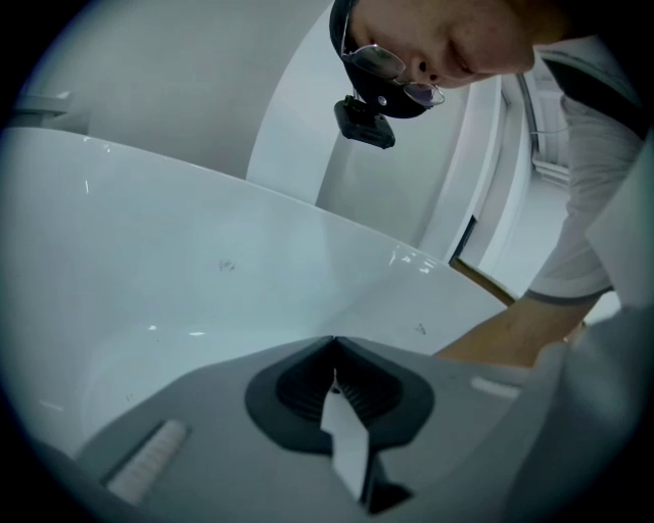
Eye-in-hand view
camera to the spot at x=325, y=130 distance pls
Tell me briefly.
Depth: 342 mm.
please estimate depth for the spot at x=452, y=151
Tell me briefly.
Close to 714 mm.
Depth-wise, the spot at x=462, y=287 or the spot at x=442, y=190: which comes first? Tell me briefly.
Should be the spot at x=462, y=287.
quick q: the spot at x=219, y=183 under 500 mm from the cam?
yes
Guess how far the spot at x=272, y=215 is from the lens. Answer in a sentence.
I'd say 354 mm.
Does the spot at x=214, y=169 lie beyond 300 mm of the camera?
yes
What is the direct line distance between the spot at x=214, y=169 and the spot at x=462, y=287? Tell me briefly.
Somewhere around 885 mm.
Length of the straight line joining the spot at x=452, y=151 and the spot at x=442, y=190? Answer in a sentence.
It's about 279 mm.
